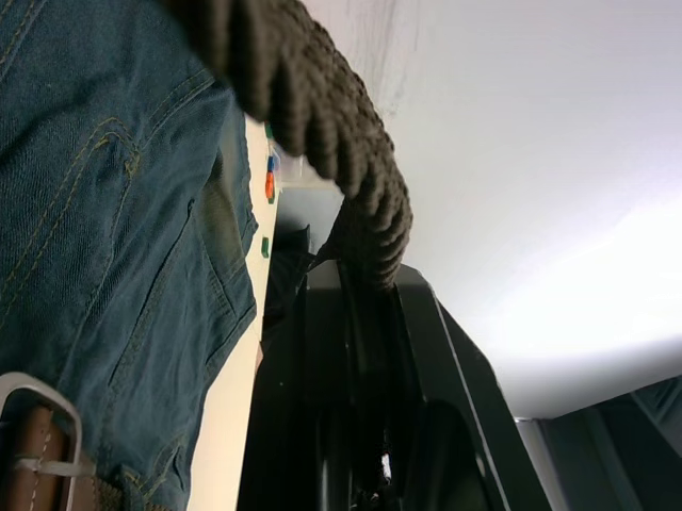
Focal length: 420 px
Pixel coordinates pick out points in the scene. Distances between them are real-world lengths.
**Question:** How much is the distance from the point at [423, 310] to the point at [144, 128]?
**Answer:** They're about 0.18 metres apart.

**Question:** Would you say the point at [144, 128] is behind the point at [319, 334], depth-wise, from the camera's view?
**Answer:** yes

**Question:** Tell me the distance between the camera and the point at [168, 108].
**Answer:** Depth: 0.22 metres.

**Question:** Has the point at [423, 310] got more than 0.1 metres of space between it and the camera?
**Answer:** no

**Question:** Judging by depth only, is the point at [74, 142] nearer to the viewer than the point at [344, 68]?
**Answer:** no

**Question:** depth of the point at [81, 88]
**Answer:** Roughly 0.15 metres from the viewpoint.

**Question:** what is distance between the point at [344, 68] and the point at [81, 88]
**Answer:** It's about 0.13 metres.

